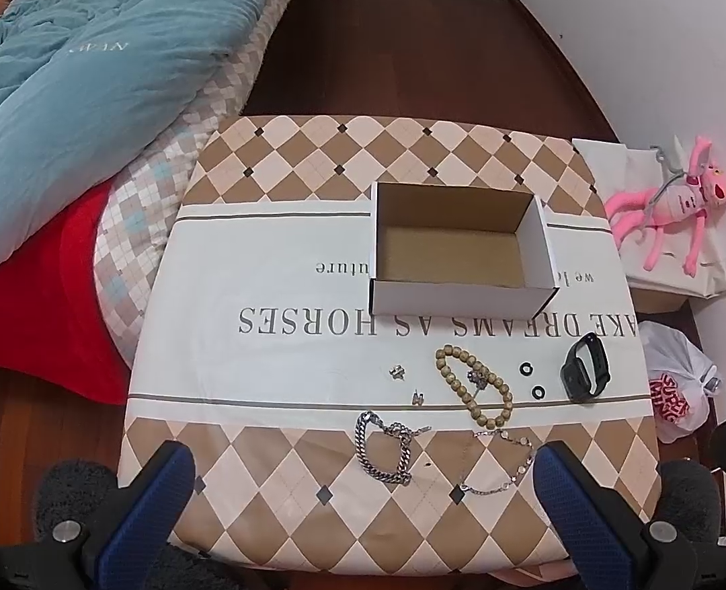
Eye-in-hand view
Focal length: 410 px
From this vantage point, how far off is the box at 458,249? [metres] 0.460 m
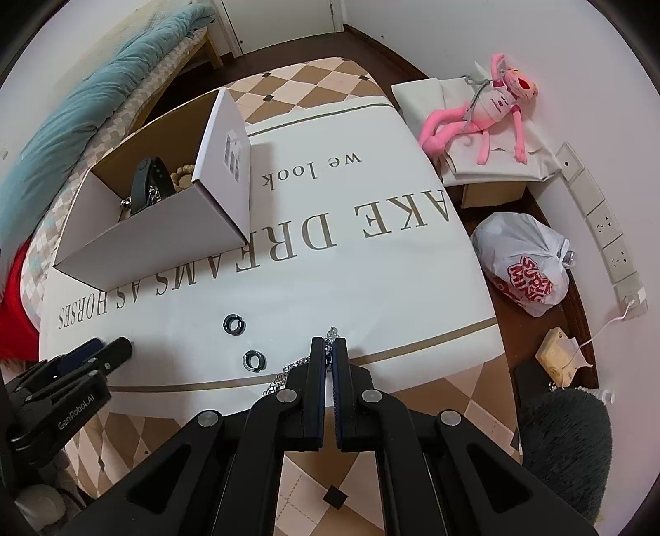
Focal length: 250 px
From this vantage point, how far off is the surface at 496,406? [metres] 0.116 m
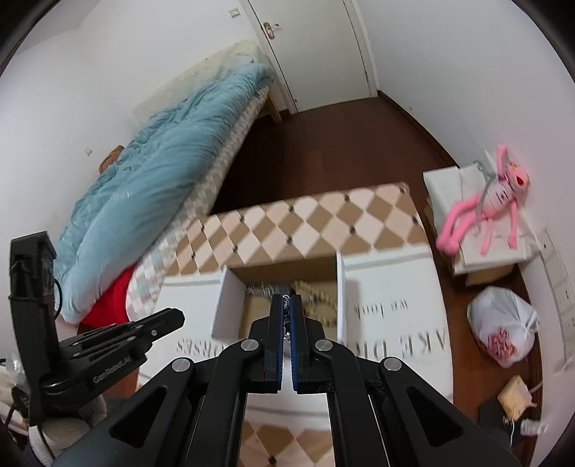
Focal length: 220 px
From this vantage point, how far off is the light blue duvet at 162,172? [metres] 0.559 m
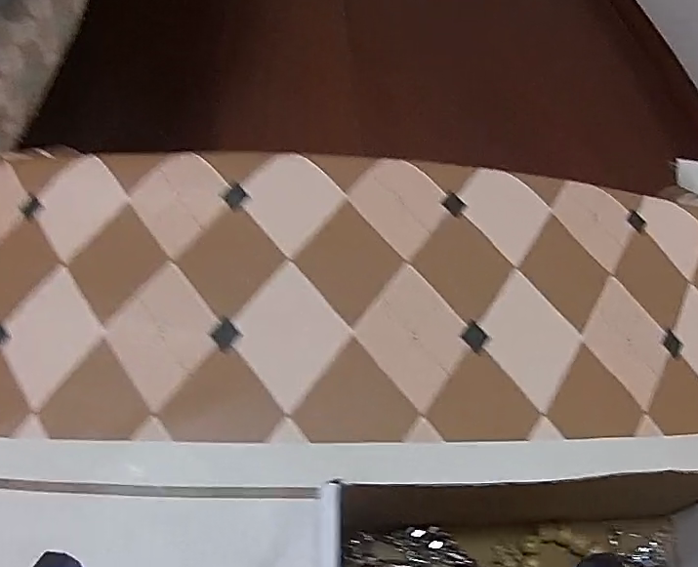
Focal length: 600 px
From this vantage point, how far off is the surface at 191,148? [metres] 0.965 m
